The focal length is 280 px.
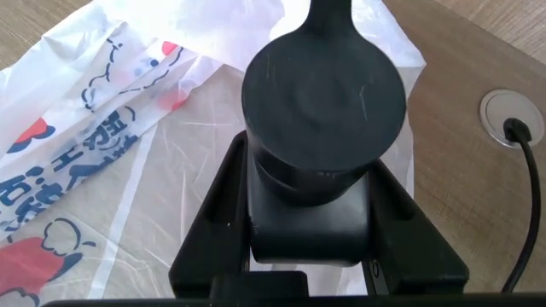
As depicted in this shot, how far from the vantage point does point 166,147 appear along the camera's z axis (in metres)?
0.214

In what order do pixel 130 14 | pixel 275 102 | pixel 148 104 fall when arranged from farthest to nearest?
1. pixel 148 104
2. pixel 130 14
3. pixel 275 102

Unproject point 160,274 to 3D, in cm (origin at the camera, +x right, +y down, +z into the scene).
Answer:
(-7.5, 8.3, 18.7)

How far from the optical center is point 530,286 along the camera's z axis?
0.644ft

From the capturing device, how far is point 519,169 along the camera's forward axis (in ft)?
0.716

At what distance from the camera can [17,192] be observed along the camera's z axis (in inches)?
7.00

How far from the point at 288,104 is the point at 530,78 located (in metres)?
0.293

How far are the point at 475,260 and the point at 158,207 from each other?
0.231 meters

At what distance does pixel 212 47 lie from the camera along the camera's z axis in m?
0.177

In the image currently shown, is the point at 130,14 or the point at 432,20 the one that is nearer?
the point at 130,14

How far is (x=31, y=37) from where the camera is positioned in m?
0.223

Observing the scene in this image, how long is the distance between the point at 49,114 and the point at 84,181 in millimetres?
52

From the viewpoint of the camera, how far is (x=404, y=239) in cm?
7.5

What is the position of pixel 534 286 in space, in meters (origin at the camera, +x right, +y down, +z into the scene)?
(0.187, 0.096, 0.196)

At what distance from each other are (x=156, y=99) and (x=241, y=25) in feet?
0.321

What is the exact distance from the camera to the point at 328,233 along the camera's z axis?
3.18 inches

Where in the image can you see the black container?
(323, 94)

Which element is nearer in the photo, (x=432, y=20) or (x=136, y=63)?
(x=136, y=63)
